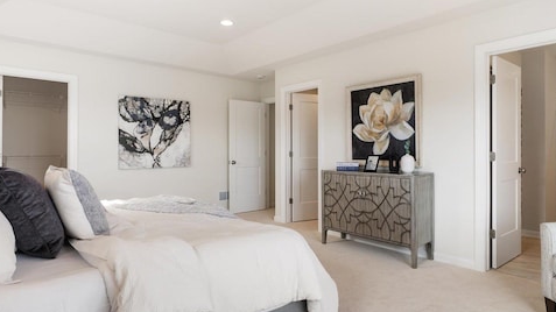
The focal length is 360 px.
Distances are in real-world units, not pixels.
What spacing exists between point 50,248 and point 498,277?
3.19 meters

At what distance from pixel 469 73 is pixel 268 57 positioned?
2.63 m

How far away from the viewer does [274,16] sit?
4.23 meters

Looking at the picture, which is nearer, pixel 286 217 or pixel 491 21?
pixel 491 21

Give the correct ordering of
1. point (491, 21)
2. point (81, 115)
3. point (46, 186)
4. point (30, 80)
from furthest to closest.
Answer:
point (30, 80) → point (81, 115) → point (491, 21) → point (46, 186)

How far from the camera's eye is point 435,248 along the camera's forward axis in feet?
11.3

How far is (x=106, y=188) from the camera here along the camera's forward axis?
487 centimetres

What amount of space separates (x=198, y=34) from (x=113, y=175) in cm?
220

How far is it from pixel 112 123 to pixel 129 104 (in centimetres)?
35

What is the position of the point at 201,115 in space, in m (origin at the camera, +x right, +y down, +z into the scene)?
(-1.20, -0.64, 5.73)

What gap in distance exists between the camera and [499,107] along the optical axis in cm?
314

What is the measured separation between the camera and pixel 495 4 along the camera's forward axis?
2839 millimetres

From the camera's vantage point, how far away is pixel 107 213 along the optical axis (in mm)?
2502

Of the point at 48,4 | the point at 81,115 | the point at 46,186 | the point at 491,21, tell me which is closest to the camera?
the point at 46,186

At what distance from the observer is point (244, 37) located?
499 centimetres

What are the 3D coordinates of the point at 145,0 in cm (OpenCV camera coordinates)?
(-138, -163, 383)

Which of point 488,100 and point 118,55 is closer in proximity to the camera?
point 488,100

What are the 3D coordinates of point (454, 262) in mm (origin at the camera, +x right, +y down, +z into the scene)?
(1676, 1013, 3284)

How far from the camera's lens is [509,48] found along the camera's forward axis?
2881 mm

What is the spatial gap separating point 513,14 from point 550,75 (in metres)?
2.01

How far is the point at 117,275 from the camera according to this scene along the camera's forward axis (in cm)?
145

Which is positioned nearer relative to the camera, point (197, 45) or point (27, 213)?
point (27, 213)

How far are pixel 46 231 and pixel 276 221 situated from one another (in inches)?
153
